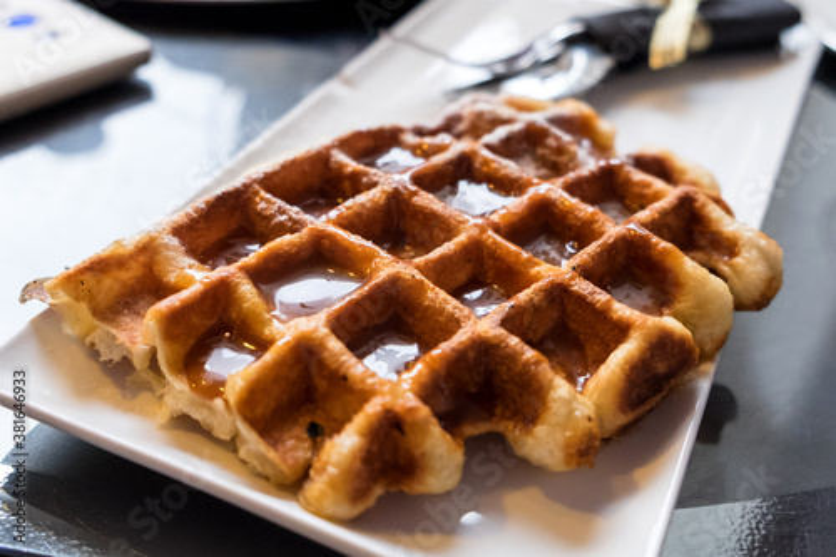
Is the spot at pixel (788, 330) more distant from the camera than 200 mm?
yes
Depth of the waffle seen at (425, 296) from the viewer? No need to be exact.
It's roughly 217 mm from the lens.
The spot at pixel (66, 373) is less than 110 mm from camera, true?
no
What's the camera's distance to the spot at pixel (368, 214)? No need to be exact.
Around 237 mm.
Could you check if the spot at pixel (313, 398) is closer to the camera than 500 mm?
yes
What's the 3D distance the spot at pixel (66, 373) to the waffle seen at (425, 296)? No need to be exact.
Estimated: 63 mm.
